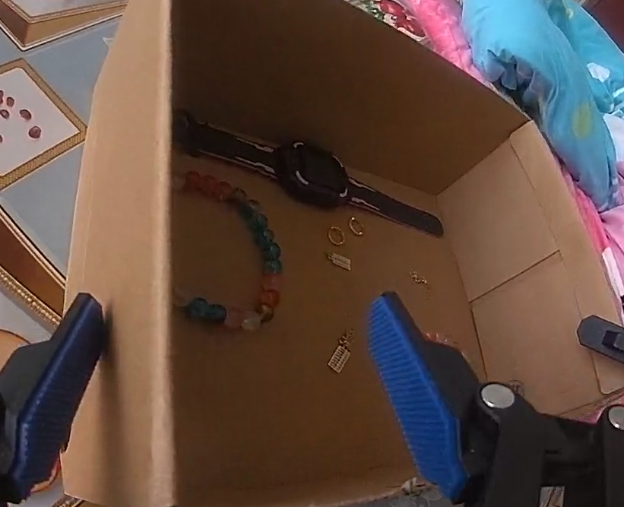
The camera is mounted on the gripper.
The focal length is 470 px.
<question>Which one is less deep in the scene, the surface at (296, 28) or the surface at (64, 235)?</question>
<answer>surface at (64, 235)</answer>
<question>Which one is less deep in the scene, the surface at (605, 11) or the surface at (392, 252)?</question>
<answer>surface at (392, 252)</answer>
<question>I want to know how far the surface at (200, 260) is from the camera. I need it in millimeters.</question>
<answer>213</answer>
<question>How far does the surface at (338, 450) lie from the point of view of this shot (millimeters)?</question>
<answer>215</answer>
<question>Where along the depth axis is the surface at (198, 167), counting from the camera (millimeters)?</question>
<answer>233</answer>
<question>The surface at (392, 252) to the surface at (200, 260), how far (millimeters)?</question>
<answer>134</answer>
